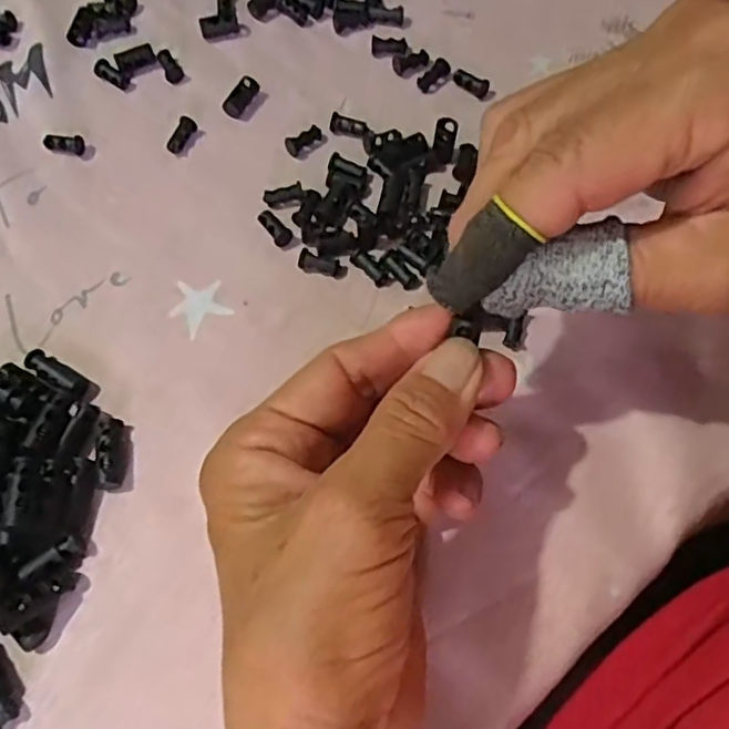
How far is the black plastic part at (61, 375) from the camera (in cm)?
25.9
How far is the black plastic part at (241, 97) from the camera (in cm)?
31.3
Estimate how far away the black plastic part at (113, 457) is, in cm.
24.6
